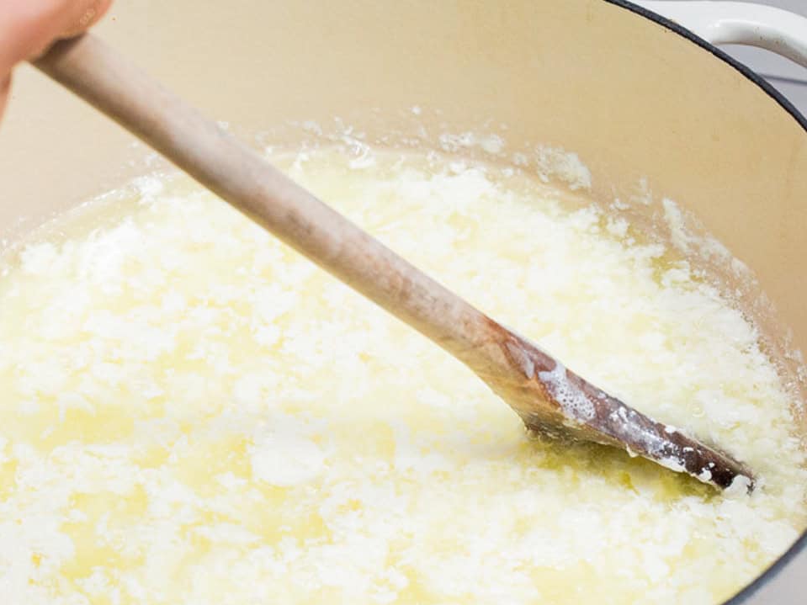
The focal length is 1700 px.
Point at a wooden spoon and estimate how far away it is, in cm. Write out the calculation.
Pixel: (378, 267)
Edge pixels: (50, 50), (746, 489)
Span in pixels = √((746 - 50)² + (489 - 50)²) = 823 px
True span ≈ 22.0 cm
Distance = focal length × true span / span in pixels = 1700 × 22.0 / 823 = 45.4 cm
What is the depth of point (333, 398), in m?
0.557
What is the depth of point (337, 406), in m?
0.554
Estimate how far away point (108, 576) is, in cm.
50.5
